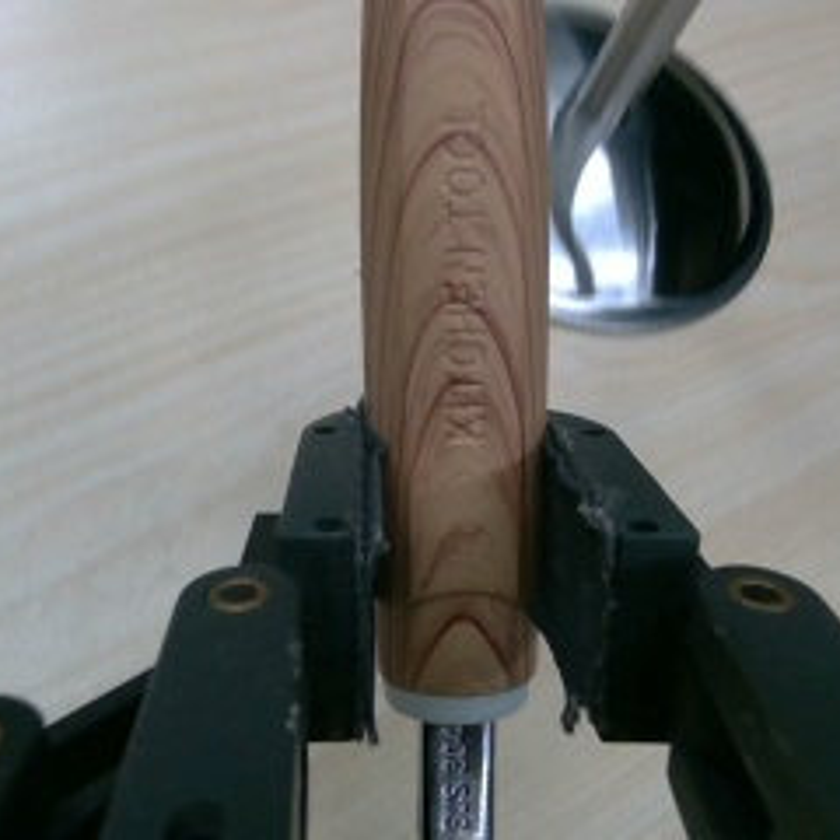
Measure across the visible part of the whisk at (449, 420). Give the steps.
True size ≈ 2.2 cm
Opposite edges: (369, 420), (544, 420)
Apparent size = 544 − 369 = 175 px
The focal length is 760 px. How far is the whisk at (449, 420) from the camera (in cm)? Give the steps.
Depth = focal length × true size ÷ apparent size = 760 × 2.2 ÷ 175 = 9.6 cm
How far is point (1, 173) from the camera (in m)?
0.22
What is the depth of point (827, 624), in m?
0.07
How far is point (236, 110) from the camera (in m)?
0.25
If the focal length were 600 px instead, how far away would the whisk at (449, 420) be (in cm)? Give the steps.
Depth = focal length × true size ÷ apparent size = 600 × 2.2 ÷ 175 = 7.5 cm
